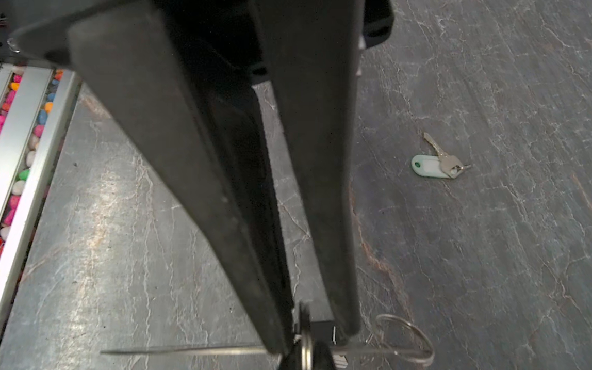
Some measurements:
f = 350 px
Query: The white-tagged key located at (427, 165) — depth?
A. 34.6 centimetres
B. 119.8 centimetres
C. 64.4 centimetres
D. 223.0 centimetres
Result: A
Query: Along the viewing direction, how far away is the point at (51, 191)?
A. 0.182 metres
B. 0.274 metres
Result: B
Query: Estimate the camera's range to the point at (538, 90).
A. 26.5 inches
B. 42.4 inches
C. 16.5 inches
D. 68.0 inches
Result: C
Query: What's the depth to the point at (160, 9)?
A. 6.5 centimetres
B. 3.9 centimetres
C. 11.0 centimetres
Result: A
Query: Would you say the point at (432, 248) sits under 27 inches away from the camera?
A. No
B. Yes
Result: B
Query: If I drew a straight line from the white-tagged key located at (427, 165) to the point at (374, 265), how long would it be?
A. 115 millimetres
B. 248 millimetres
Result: A
